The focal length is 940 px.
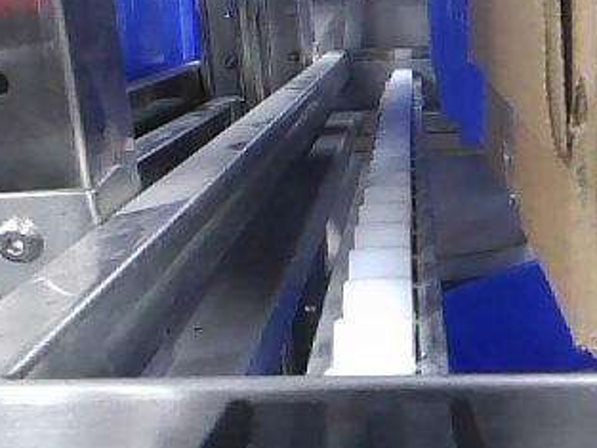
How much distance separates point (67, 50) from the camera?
0.286 metres

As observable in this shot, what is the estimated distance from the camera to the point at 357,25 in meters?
0.994

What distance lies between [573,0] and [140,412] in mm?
131

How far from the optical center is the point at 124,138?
0.318m

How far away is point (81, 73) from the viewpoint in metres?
0.289

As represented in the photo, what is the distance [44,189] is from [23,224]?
0.012 meters

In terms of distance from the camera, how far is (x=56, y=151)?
29.0cm

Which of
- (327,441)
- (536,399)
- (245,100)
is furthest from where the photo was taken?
(245,100)

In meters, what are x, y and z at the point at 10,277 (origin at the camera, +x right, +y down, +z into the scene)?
(-0.091, 0.017, 0.304)

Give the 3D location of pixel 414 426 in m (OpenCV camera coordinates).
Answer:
(0.012, 0.020, 0.096)

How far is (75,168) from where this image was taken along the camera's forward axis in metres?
0.292

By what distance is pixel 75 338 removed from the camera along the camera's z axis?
21.3 cm

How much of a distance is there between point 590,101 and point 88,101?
6.08 inches

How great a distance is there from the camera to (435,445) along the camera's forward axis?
9.3cm

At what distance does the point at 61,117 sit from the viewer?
0.288 meters

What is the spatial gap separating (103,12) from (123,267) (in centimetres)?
9.3

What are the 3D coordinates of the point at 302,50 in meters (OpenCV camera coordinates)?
(0.004, -0.168, 0.908)

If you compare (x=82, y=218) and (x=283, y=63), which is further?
(x=283, y=63)

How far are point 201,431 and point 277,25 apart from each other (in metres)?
0.769

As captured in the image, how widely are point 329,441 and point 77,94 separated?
0.216 metres

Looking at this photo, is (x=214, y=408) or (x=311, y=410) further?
(x=214, y=408)

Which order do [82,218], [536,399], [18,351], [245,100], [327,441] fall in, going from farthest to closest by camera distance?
[245,100], [82,218], [18,351], [536,399], [327,441]

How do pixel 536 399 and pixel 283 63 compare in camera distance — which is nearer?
pixel 536 399
